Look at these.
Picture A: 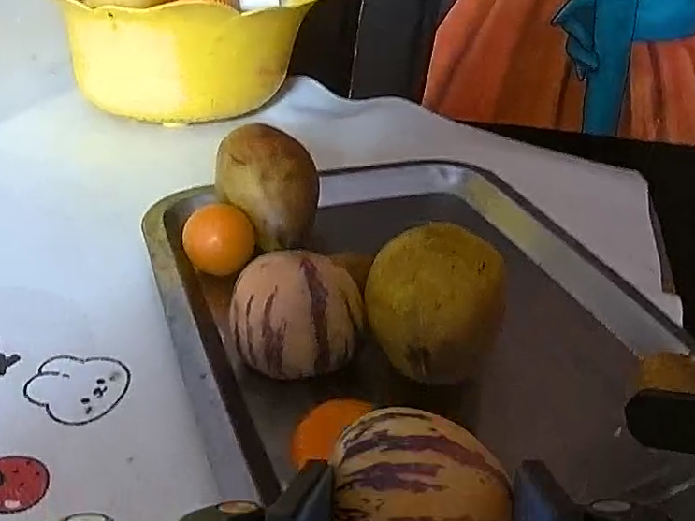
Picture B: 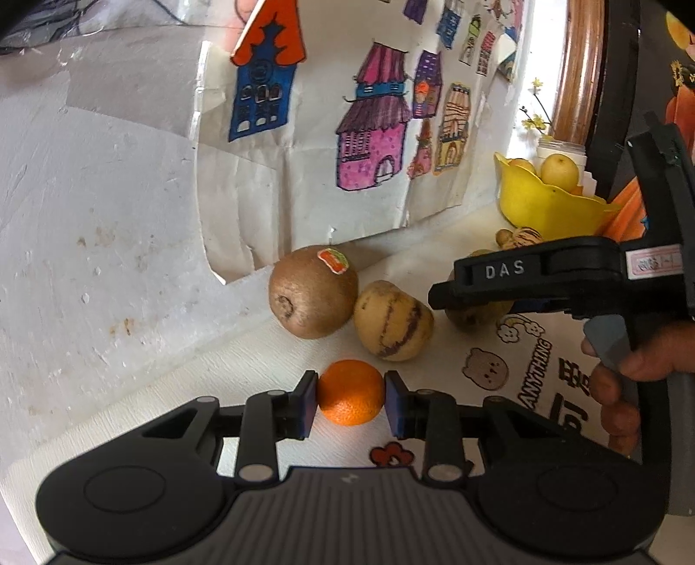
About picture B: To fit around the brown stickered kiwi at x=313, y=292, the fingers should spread 0.056 m.
